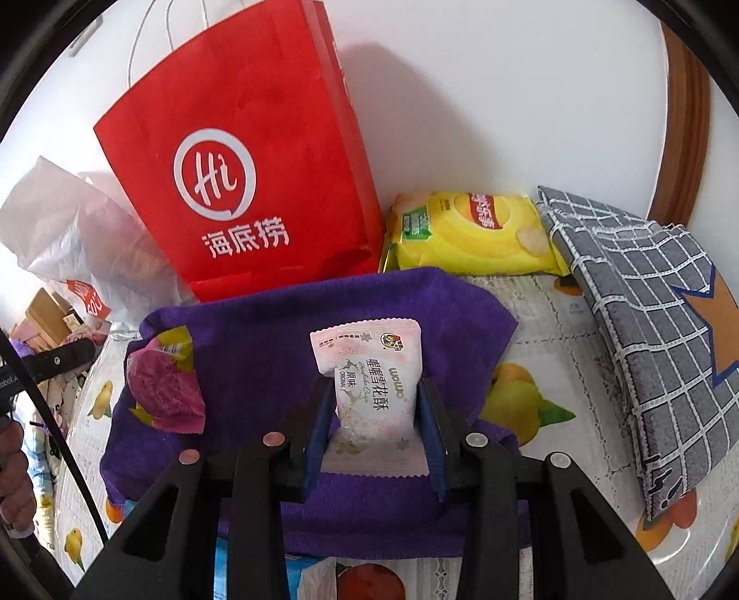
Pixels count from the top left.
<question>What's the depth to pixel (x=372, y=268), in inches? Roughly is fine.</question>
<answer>Depth: 10 in.</answer>
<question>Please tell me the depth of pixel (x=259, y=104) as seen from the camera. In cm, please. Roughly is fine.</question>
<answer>Maybe 14 cm.</answer>
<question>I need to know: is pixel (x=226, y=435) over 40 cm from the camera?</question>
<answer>no</answer>
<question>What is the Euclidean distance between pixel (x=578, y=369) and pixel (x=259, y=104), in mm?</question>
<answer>I'd say 302 mm.</answer>
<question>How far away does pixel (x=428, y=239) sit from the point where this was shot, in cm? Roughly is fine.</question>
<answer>Its depth is about 25 cm.</answer>
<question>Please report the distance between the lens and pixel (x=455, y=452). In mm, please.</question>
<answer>70 mm or so.</answer>
